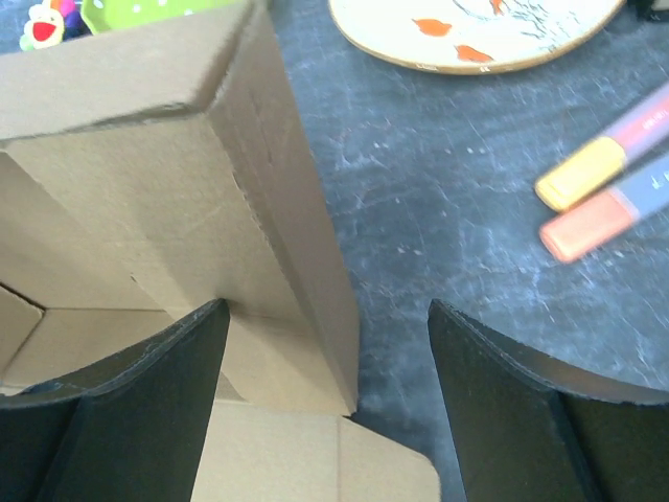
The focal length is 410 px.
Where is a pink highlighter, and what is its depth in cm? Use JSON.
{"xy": [642, 128], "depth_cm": 22.0}
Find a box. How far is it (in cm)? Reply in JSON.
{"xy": [161, 190], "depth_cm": 10.4}
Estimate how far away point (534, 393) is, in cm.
7.2
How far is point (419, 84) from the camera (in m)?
0.276
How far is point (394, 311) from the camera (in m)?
0.248
